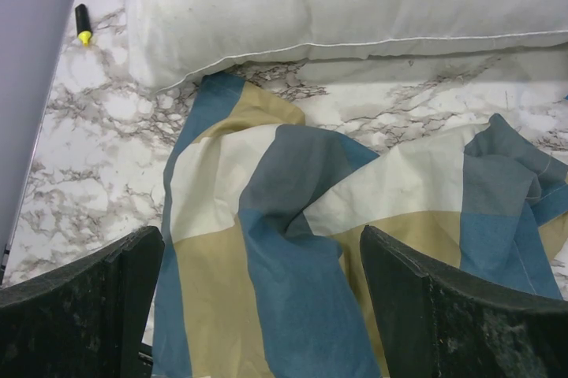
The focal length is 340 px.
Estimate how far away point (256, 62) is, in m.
0.490
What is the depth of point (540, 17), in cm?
27.6
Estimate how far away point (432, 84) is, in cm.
39.5
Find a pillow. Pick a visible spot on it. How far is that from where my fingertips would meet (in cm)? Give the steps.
Where the fingertips would meet: pixel (260, 234), depth ≈ 14.9 cm
Pillow: pixel (194, 37), depth ≈ 37.9 cm
Ahead = object depth − fingertip depth = 37.9 − 14.9 = 23.0 cm
Right of the fingertips ≈ -8.1 cm
Down from the fingertips ≈ -19.0 cm
Total distance = √(ahead² + right² + down²) = √(23.0² + (-8.1)² + (-19.0)²) = 30.9 cm
